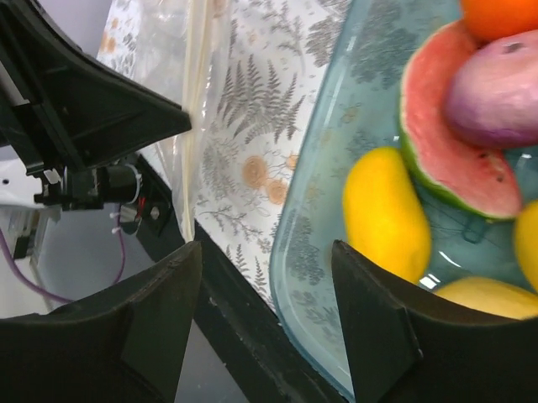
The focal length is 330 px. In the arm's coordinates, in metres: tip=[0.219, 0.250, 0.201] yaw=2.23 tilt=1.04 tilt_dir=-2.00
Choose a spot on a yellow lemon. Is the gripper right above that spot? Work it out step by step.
Yellow lemon: at (387, 227)
Where the gripper would land: (373, 230)
Error right in the image ≈ 0.010 m
Error up in the image ≈ 0.003 m
Image right, in the arm's axes = (cos(yaw), sin(yaw)) = (cos(2.23), sin(2.23)) = (-0.612, 0.790)
Image up, in the arm's axes = (-sin(yaw), cos(yaw)) = (-0.790, -0.612)
Move = error right × image right + error up × image up = 0.010 × (-0.612, 0.790) + 0.003 × (-0.790, -0.612) = (-0.008, 0.006) m
Goal = tip + move = (0.219, 0.250) + (-0.008, 0.006) = (0.211, 0.256) m
Length of the move = √((-0.008)² + 0.006²) = 0.010 m
Lined up (within 0.02 m)? 0.010 < 0.02, so yes
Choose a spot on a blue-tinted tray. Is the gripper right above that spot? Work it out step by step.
Blue-tinted tray: at (354, 121)
Where the gripper would land: (373, 230)
Error right in the image ≈ -0.040 m
Error up in the image ≈ 0.099 m
Image right, in the arm's axes = (cos(yaw), sin(yaw)) = (cos(2.23), sin(2.23)) = (-0.612, 0.790)
Image up, in the arm's axes = (-sin(yaw), cos(yaw)) = (-0.790, -0.612)
Move = error right × image right + error up × image up = -0.040 × (-0.612, 0.790) + 0.099 × (-0.790, -0.612) = (-0.054, -0.092) m
Goal = tip + move = (0.219, 0.250) + (-0.054, -0.092) = (0.165, 0.158) m
Length of the move = √((-0.054)² + (-0.092)²) = 0.107 m
Lined up (within 0.02 m)? 0.107 ≥ 0.02, so no
